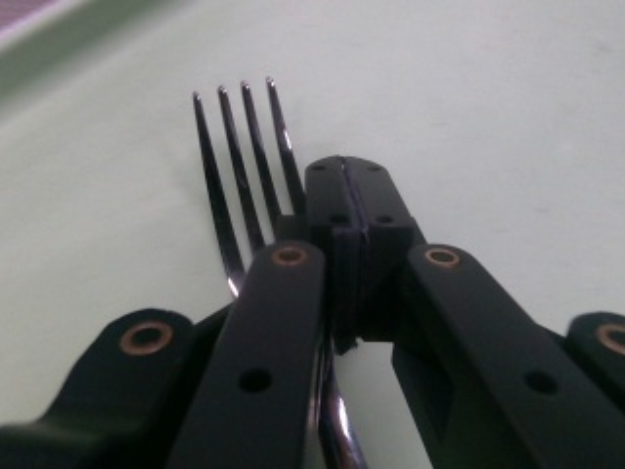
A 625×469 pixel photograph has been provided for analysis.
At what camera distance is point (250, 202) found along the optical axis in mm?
104

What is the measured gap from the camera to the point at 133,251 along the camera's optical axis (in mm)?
97

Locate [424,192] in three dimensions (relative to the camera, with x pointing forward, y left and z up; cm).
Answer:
(11.5, -3.0, 1.1)

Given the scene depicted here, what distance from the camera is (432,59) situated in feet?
0.394

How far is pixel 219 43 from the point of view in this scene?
0.107 m

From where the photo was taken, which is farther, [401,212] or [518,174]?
[518,174]

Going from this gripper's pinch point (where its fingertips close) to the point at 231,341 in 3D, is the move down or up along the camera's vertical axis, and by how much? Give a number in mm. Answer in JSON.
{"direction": "down", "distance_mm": 19}

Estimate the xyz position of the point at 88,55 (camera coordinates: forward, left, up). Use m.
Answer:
(0.098, 0.052, 0.042)

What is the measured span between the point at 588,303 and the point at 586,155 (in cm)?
4.5

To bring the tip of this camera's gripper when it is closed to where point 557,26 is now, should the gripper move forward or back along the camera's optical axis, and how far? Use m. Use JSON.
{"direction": "forward", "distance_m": 0.024}

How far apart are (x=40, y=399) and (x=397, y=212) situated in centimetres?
8.5

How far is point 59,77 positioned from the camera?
9.6cm

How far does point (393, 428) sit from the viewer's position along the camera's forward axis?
0.106 m

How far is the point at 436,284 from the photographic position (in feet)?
0.238

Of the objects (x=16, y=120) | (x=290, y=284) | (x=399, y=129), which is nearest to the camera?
(x=290, y=284)

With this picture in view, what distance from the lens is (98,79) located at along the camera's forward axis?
99 millimetres

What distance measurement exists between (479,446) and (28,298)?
92 millimetres

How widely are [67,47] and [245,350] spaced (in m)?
0.083

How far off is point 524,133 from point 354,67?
0.054 metres

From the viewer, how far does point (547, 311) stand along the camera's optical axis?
0.393 feet

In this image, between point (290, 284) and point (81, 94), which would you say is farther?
point (81, 94)

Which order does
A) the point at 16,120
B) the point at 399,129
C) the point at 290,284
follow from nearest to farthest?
the point at 290,284, the point at 16,120, the point at 399,129

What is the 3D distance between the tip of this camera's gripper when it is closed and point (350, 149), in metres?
0.019

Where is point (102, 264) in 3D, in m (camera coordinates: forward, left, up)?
(0.095, 0.047, -0.007)

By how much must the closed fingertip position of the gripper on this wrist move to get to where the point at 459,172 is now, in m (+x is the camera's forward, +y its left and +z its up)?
(0.011, -0.036, 0.013)

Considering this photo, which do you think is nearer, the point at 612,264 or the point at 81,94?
the point at 81,94
